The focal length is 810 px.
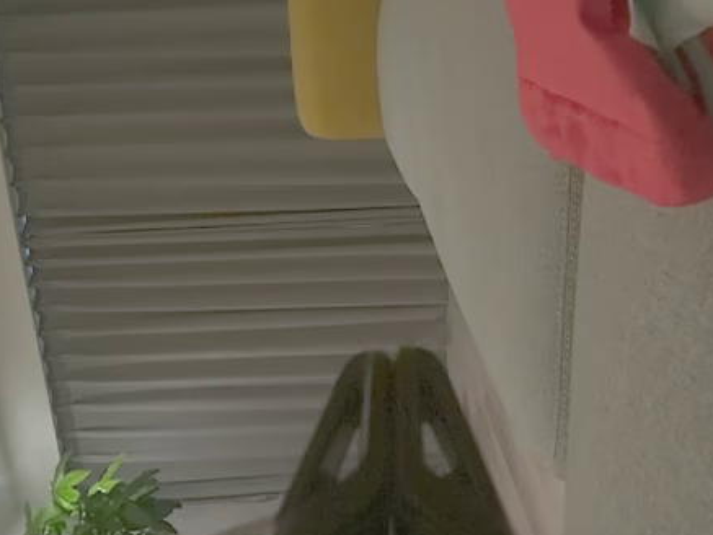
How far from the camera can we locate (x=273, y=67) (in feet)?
11.953

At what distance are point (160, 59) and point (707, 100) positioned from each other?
12.091 feet

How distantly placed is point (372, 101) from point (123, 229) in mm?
1585

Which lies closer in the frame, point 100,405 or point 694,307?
point 694,307

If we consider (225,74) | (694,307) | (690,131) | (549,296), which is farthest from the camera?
(225,74)

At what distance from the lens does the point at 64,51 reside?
11.921 ft

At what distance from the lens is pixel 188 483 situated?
432.0cm

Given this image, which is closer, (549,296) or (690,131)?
(690,131)

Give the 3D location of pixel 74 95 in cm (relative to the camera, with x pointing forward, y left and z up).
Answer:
(368.9, 126.3, 77.0)

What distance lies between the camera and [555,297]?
607mm

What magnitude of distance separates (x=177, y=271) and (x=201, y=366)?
20.37 inches

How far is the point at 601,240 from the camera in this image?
1.152 feet

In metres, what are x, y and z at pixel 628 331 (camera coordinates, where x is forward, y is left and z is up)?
(0.307, -0.106, -0.025)

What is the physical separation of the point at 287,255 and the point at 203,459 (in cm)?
124.4

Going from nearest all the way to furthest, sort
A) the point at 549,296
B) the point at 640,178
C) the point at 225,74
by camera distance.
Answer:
1. the point at 640,178
2. the point at 549,296
3. the point at 225,74

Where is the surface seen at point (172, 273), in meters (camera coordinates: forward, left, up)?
(3.948, 0.895, -0.030)

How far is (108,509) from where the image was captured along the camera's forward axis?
351.1 centimetres

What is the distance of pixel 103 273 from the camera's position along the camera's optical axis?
395.1cm

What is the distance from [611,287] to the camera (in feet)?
1.087

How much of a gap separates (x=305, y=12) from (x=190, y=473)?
102.47 inches

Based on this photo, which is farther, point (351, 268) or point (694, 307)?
point (351, 268)

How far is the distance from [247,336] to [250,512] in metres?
0.963

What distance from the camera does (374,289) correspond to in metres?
3.969
